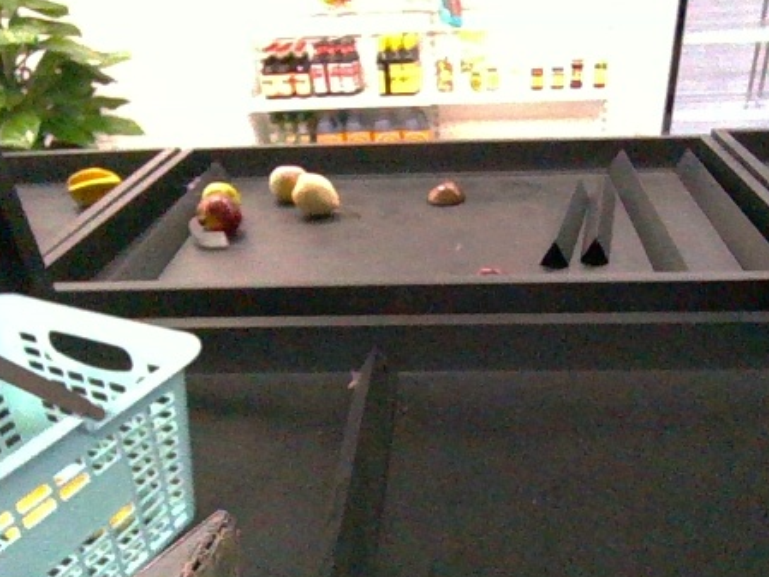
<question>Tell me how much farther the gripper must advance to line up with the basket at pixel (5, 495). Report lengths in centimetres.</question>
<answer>23.4 centimetres</answer>
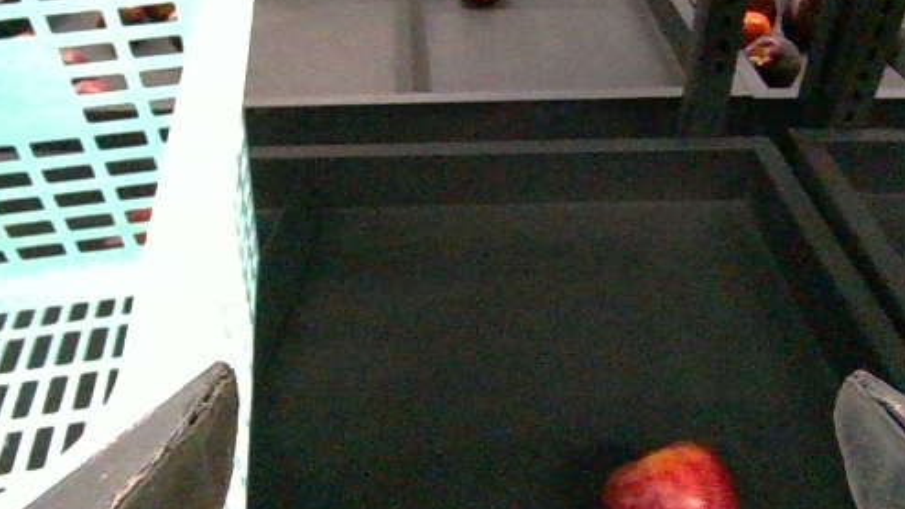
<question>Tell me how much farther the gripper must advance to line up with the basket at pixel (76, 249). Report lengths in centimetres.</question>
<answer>25.8 centimetres</answer>
